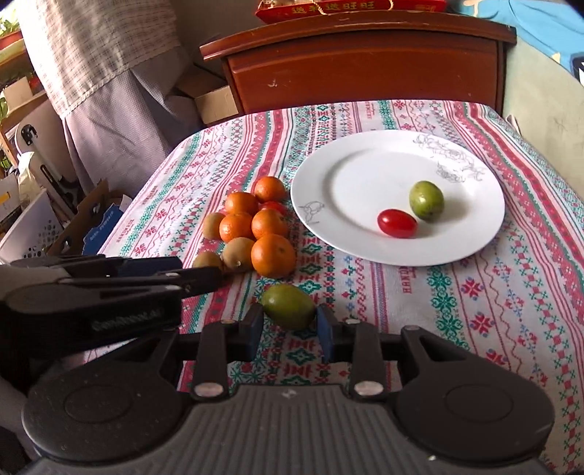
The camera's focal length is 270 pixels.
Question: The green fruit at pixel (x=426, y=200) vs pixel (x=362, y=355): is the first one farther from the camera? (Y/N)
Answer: Y

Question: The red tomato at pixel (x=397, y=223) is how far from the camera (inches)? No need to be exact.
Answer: 7 in

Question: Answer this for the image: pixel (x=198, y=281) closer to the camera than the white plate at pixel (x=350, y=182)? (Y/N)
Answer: Y

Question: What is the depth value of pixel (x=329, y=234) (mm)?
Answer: 203 mm

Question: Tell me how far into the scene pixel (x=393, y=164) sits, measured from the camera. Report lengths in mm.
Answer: 262 mm

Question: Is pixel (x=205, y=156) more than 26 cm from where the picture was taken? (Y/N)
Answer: Y

